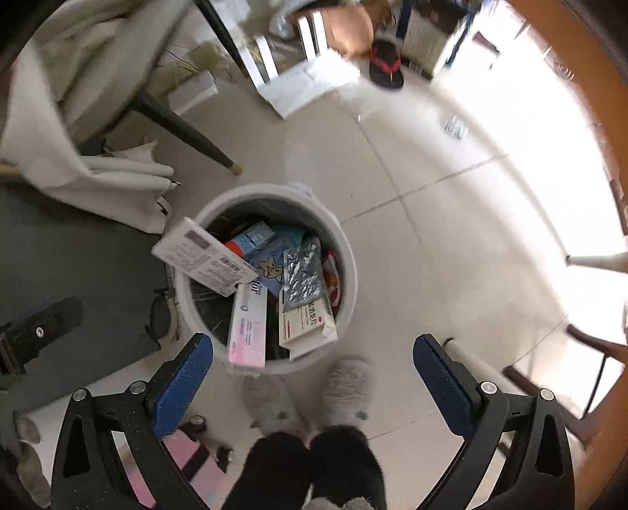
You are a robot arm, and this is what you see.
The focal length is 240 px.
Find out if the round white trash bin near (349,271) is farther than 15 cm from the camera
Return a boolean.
True
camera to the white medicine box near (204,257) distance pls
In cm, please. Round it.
28 cm
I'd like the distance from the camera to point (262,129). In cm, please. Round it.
54 cm
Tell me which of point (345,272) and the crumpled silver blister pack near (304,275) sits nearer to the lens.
Point (345,272)
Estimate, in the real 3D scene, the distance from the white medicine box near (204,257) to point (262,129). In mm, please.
425 mm
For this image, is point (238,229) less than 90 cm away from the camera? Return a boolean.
True
